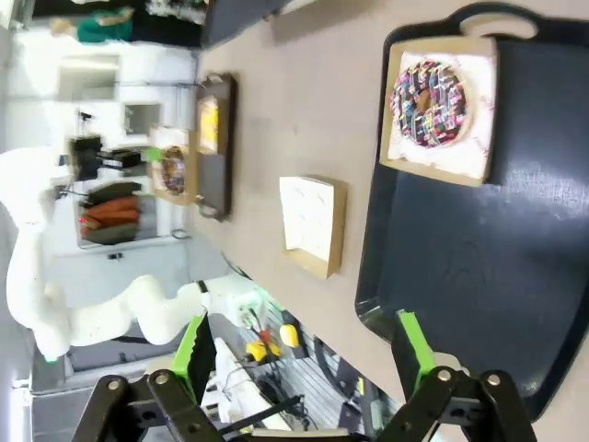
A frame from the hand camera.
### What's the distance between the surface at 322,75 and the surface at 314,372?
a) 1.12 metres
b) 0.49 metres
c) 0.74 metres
c

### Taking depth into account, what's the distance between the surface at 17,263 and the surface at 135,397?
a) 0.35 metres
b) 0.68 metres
b

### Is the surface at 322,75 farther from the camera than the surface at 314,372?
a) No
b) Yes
a

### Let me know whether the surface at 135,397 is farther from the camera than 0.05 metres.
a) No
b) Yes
b

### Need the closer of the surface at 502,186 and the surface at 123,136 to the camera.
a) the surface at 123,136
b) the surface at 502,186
b

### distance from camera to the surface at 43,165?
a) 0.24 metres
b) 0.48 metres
b

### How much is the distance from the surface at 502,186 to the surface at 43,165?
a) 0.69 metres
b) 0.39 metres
a

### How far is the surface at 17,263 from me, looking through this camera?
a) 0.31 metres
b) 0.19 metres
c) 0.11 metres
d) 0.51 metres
d

